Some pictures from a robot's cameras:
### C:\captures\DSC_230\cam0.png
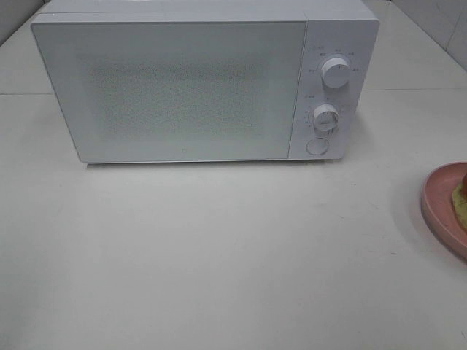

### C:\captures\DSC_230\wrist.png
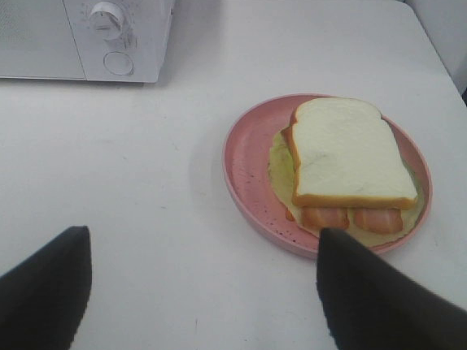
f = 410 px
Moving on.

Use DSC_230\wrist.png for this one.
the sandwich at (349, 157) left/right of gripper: Right
